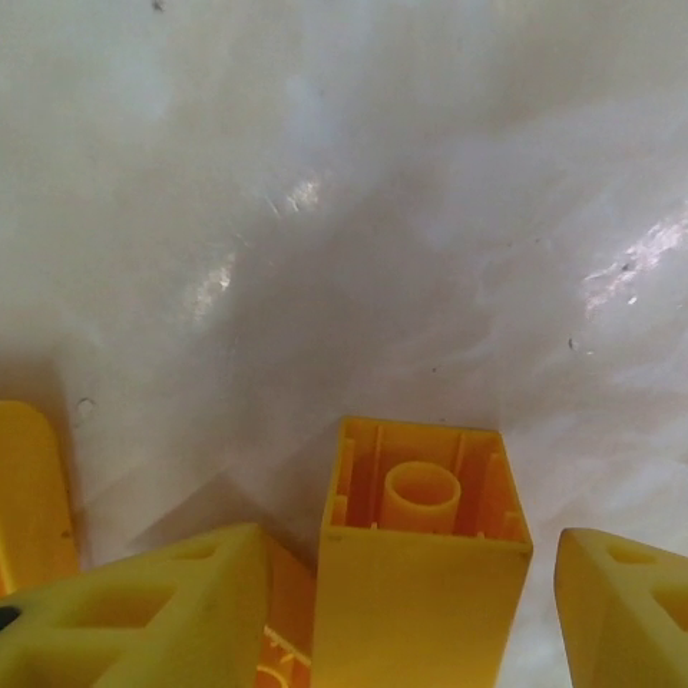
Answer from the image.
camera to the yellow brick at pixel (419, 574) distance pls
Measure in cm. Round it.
8 cm
